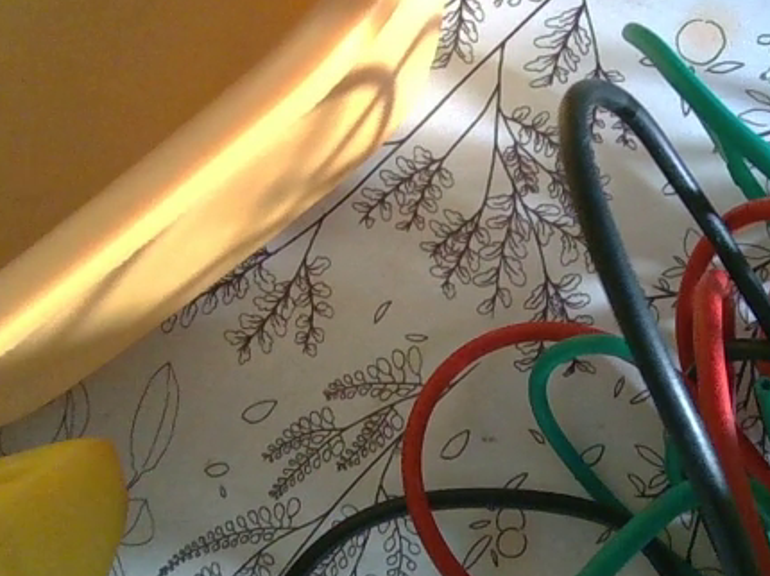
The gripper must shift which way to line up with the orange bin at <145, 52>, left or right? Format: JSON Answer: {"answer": "left"}
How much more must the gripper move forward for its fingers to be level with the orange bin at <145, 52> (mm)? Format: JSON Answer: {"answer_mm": 70}
